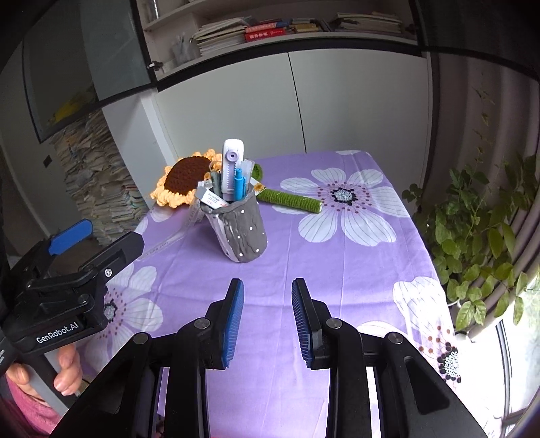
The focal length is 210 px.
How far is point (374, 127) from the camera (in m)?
0.613
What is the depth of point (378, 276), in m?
0.229
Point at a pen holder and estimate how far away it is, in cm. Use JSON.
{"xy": [237, 224], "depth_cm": 25.0}
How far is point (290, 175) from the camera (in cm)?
45.5
